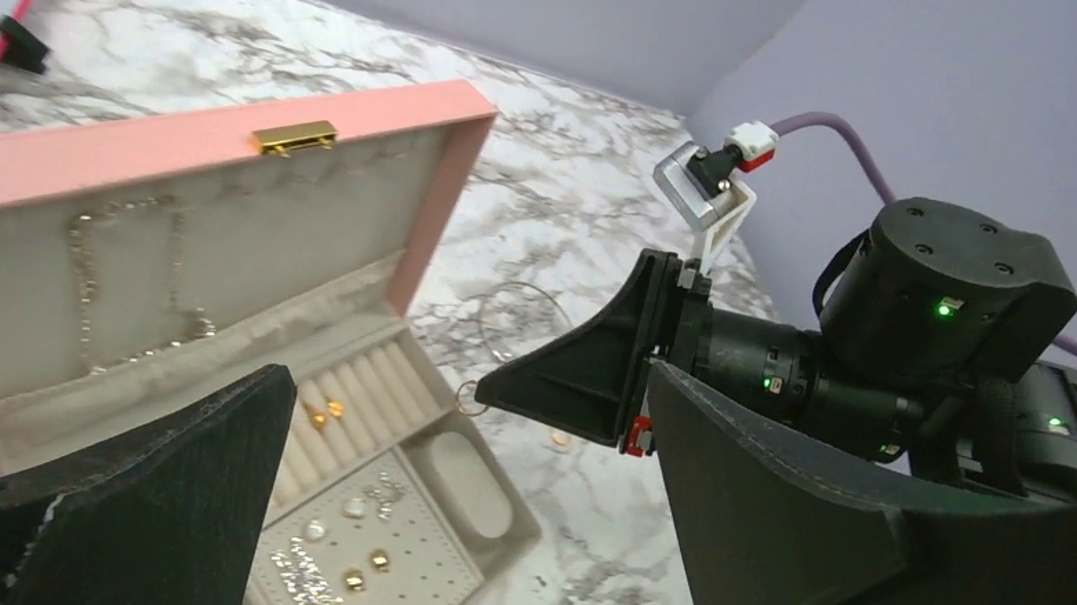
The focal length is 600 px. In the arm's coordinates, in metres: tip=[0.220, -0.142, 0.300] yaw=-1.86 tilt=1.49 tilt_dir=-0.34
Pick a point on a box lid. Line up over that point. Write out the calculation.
Box lid: pixel (226, 226)
Spot straight below the gripper: (239, 575)
Gap right in the image ≈ -0.064 m
Gap up in the image ≈ 0.100 m
Image right, in the arm's axes = (cos(yaw), sin(yaw)) = (cos(-1.86), sin(-1.86)) = (-0.285, -0.958)
Image up, in the arm's axes = (-sin(yaw), cos(yaw)) = (0.958, -0.285)
Move = gap right * image right + gap up * image up = -0.064 * (-0.285, -0.958) + 0.100 * (0.958, -0.285) = (0.114, 0.033) m
Target = tip + move = (0.220, -0.142) + (0.114, 0.033) = (0.334, -0.109) m
Distance to move = sqrt(0.114^2 + 0.033^2) = 0.119 m
Lined up before moving (within 0.02 m)? 0.119 >= 0.02, so no
